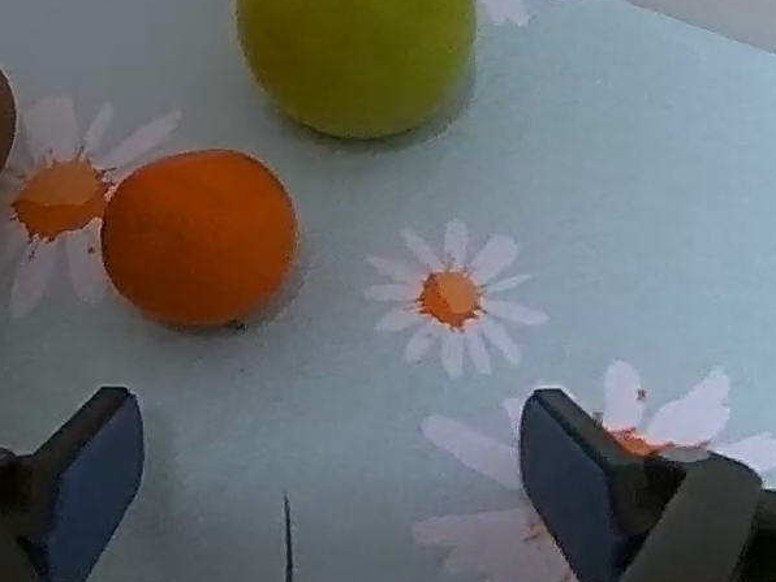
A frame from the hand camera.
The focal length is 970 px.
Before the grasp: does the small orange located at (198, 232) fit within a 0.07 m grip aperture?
yes
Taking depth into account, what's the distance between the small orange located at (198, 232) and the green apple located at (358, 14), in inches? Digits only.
2.2
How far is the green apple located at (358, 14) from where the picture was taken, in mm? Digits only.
192
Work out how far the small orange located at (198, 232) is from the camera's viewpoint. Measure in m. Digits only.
0.171
